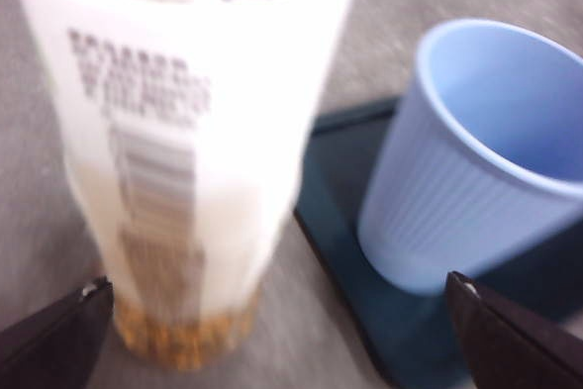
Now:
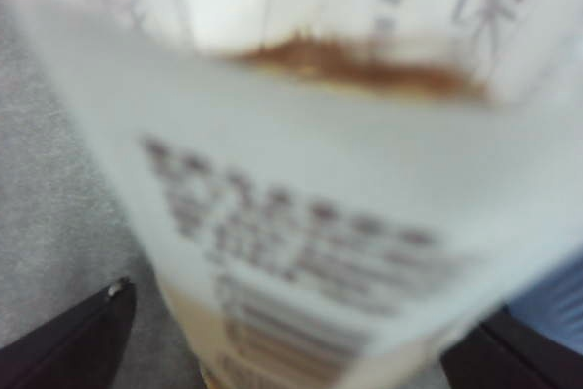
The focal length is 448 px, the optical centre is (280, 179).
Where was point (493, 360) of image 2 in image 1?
on the gripper
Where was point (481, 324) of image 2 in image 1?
on the gripper
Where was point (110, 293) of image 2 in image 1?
on the gripper
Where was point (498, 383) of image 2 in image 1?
on the gripper
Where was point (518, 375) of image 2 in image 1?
on the gripper
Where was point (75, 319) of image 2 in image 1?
on the gripper
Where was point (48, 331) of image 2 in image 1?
on the gripper
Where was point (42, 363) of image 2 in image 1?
on the gripper
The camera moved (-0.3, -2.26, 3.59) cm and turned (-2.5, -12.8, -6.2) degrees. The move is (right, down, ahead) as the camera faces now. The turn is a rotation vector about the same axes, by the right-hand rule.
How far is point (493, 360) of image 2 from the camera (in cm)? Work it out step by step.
In image 1: it moves with the camera, so can't triangulate
Depth by eye ~ 8.8 cm
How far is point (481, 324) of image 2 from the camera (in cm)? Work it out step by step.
In image 1: it moves with the camera, so can't triangulate
Depth by eye ~ 9.1 cm
